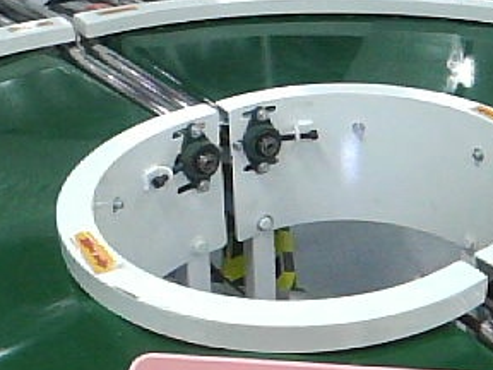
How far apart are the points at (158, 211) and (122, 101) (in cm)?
25.4
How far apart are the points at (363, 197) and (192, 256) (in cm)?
29.4
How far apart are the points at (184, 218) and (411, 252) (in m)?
1.251
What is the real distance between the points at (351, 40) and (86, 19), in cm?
54.2
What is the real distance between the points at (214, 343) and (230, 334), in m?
0.020
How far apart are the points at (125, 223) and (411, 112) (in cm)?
45.8
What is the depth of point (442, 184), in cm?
130.7
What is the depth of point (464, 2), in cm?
174.4
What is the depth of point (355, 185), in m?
1.371
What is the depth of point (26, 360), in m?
0.802
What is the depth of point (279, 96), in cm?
129.4
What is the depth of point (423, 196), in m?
1.332
